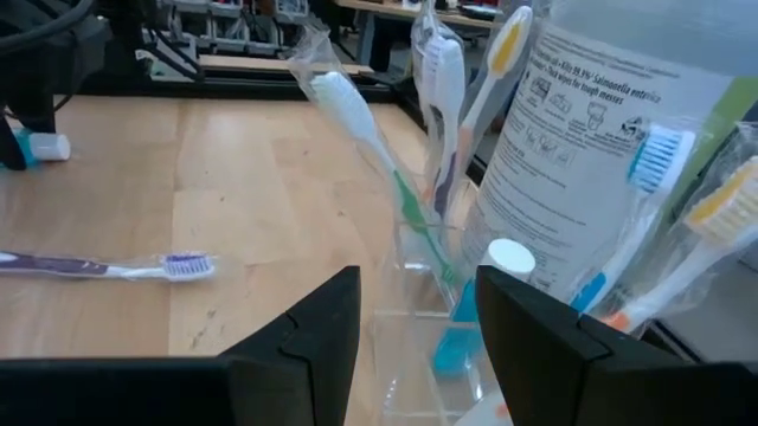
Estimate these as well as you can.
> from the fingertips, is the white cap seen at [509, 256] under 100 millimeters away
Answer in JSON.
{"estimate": true}
